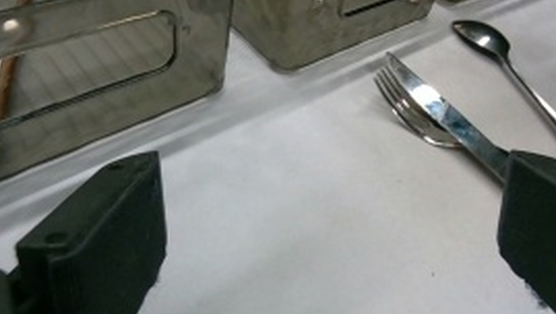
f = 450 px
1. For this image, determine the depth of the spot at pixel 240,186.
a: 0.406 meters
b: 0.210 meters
b
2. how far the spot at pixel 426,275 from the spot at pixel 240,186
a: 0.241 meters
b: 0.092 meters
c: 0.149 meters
b
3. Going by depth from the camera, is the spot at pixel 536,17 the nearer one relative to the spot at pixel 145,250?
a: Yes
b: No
b
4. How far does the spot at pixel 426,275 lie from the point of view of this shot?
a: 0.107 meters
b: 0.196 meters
b
